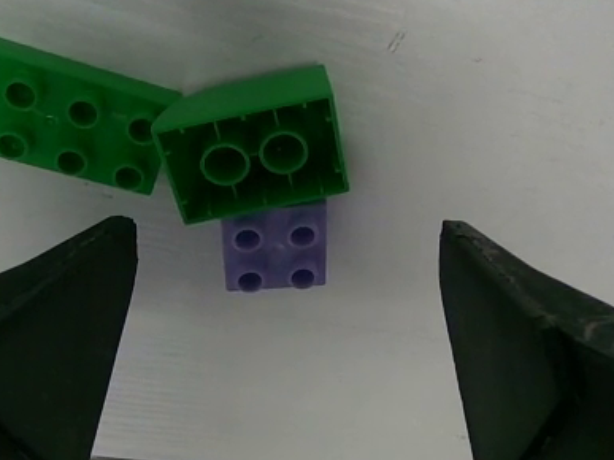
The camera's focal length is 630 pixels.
> Compute the depth of the lilac square brick at 275,248 in camera coordinates. A rough figure will do. Reply in plain English.
The lilac square brick at 275,248 lies at roughly 0.18 m from the camera.
> Give the lateral move that would center the gripper on the green brick at 18,102. A rough figure will do. Reply in plain English.
In the left-right direction, the green brick at 18,102 is displaced from the claw by 0.07 m left.
> Is the lilac square brick at 275,248 within 0.018 m of the gripper's line of approach?
no
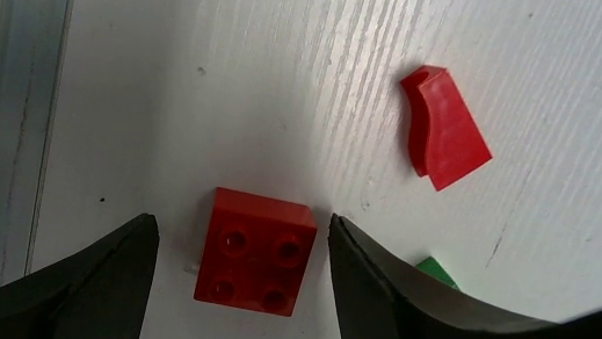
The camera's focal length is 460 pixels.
> Compute the depth of the red arched lego at 448,148 in camera coordinates. A rough figure will do. Reply in plain English.
The red arched lego at 448,148 lies at roughly 0.13 m from the camera.
> Give the lateral move that would center the gripper on the red arched lego at 448,148. A rough figure will do. Reply in plain English.
In the left-right direction, the red arched lego at 448,148 is displaced from the claw by 0.06 m right.
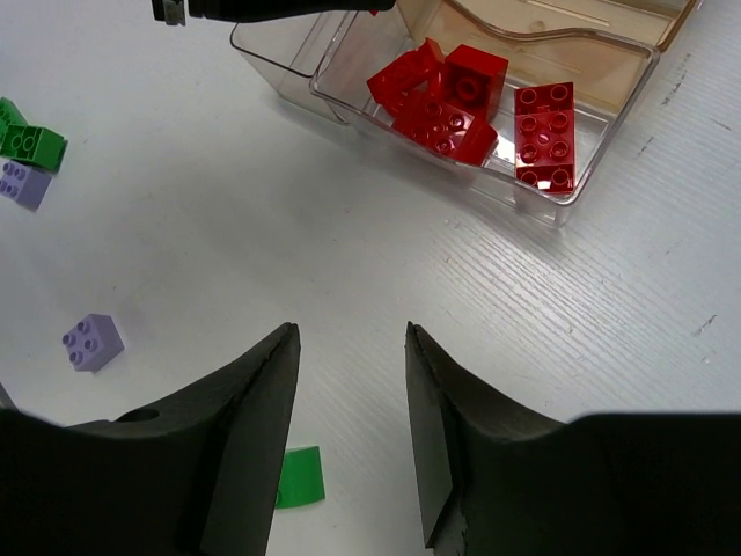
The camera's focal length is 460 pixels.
> Compute the depth of the small green brick at 31,145 in camera coordinates. A rough figure will do. Reply in plain English.
The small green brick at 31,145 lies at roughly 0.40 m from the camera.
> Give the lateral move that would center the gripper on the red lego at 448,130. A rough figure will do. Reply in plain English.
In the left-right direction, the red lego at 448,130 is displaced from the claw by 0.05 m right.
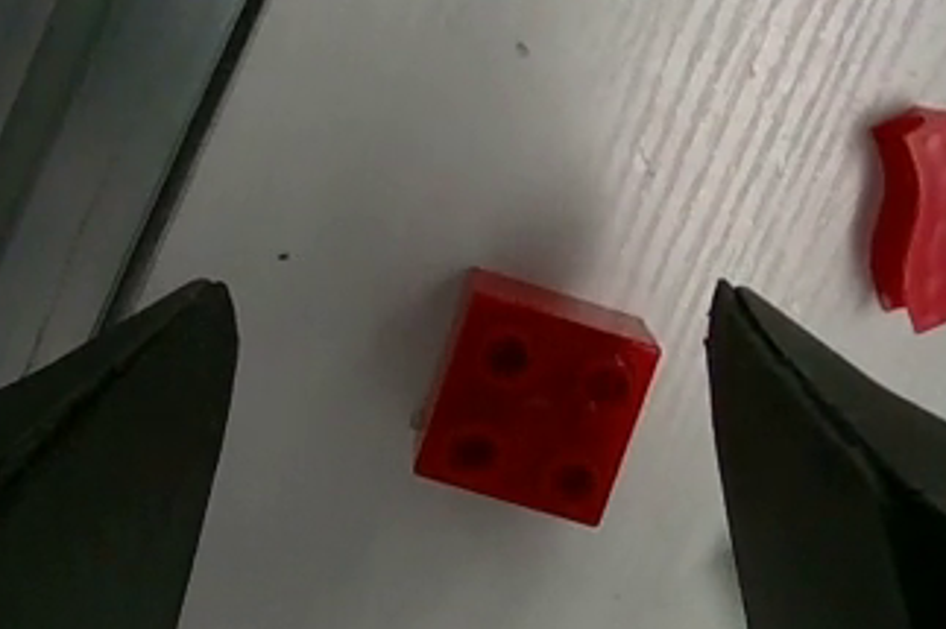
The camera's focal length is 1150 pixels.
> Compute the depth of the red lego at 546,378 in camera coordinates. A rough figure will do. Reply in plain English.
The red lego at 546,378 lies at roughly 0.18 m from the camera.
> Give the lateral move that would center the gripper on the red lego at 546,378. A rough figure will do. Reply in plain English.
In the left-right direction, the red lego at 546,378 is displaced from the claw by 0.01 m right.
